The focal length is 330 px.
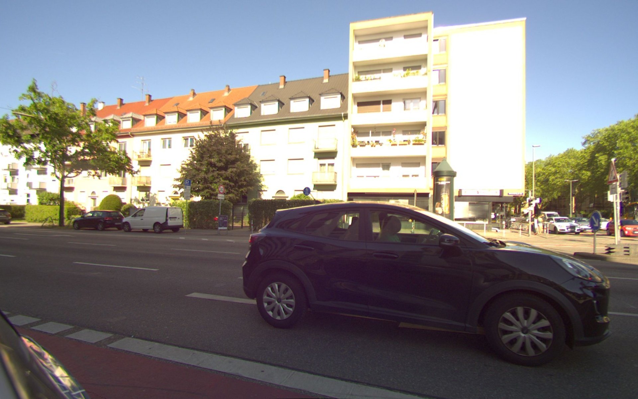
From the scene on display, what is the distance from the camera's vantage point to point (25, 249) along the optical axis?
12.3 meters

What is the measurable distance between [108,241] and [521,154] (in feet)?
101

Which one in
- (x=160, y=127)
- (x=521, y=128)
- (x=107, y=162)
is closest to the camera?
(x=107, y=162)

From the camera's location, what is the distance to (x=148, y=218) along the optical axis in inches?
889

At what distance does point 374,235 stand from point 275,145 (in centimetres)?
3022

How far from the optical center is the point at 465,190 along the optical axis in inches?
1157

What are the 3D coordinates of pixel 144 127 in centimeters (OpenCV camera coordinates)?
(-2080, -848, 4056)

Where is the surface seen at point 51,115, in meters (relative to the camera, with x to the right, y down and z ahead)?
(-19.91, -6.11, 25.12)

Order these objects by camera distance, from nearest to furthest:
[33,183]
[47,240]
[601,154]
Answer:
[47,240] → [33,183] → [601,154]

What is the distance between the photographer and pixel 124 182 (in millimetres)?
39960

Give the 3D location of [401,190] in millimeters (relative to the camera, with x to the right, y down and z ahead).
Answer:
(7429, -640, 28023)

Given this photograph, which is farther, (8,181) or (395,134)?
(8,181)

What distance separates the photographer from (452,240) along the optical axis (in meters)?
3.39

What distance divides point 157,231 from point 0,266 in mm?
14015

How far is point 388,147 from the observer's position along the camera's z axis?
28547 mm

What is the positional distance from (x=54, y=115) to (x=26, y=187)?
31330mm

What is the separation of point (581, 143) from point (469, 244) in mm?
94299

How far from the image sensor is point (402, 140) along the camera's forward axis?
2946cm

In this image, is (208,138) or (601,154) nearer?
(208,138)

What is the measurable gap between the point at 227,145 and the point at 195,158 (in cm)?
318

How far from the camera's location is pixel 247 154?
34.2m

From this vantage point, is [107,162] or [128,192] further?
[128,192]

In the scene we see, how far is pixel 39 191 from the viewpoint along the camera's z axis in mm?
46221
